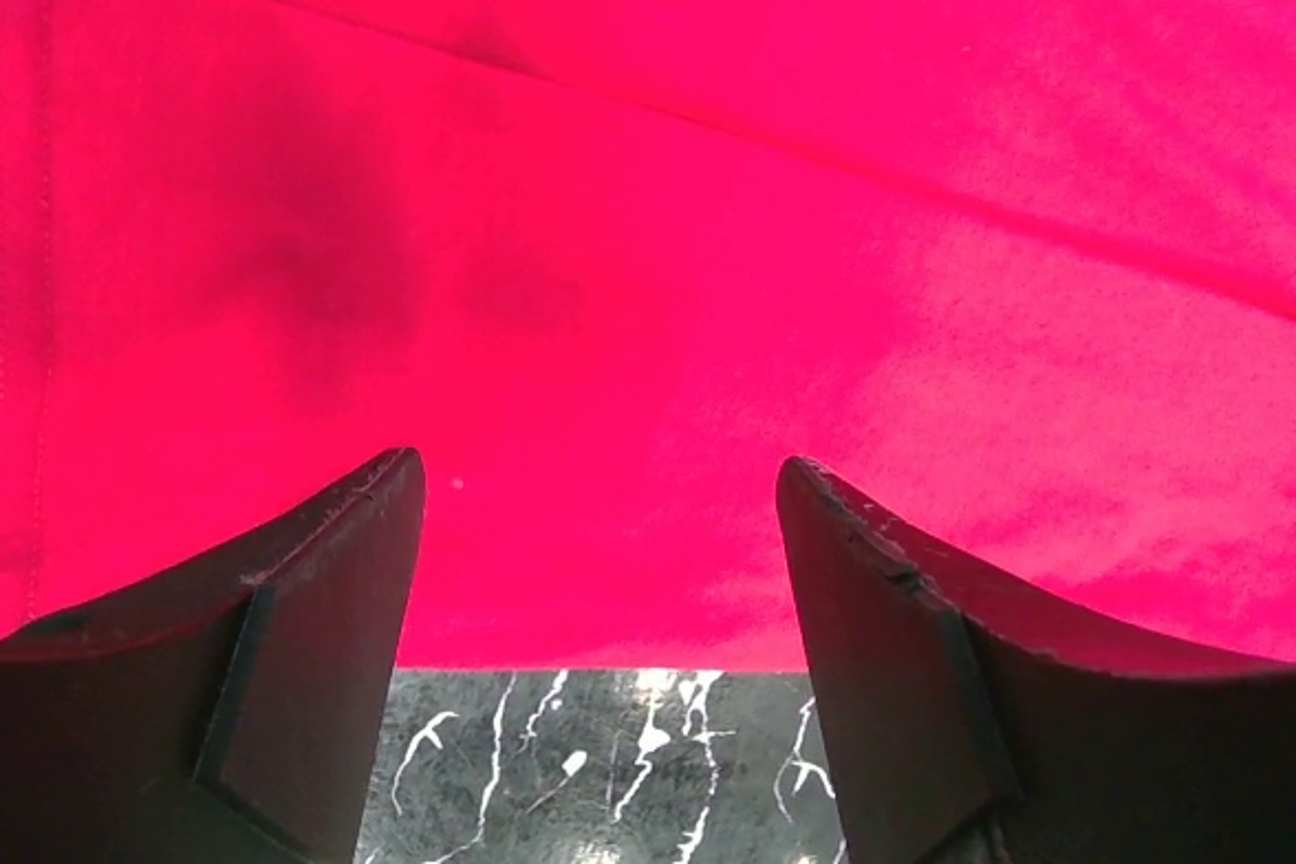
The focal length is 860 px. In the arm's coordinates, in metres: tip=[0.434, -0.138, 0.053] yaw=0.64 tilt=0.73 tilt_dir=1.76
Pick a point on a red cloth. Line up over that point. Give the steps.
Red cloth: at (616, 173)
Where the gripper would land: (542, 424)
Offset right in the picture: about 0.015 m
Offset up in the picture: about 0.051 m
Picture right, in the arm's axes = (cos(yaw), sin(yaw)) = (cos(0.64), sin(0.64)) = (0.802, 0.597)
Picture up, in the arm's axes = (-sin(yaw), cos(yaw)) = (-0.597, 0.802)
Move = offset right * picture right + offset up * picture up = 0.015 * (0.802, 0.597) + 0.051 * (-0.597, 0.802) = (-0.018, 0.050) m
Goal = tip + move = (0.434, -0.138) + (-0.018, 0.050) = (0.416, -0.088) m
Length of the move = sqrt((-0.018)^2 + 0.050^2) = 0.053 m
Lined up already (within 0.02 m)? 0.053 >= 0.02, so no
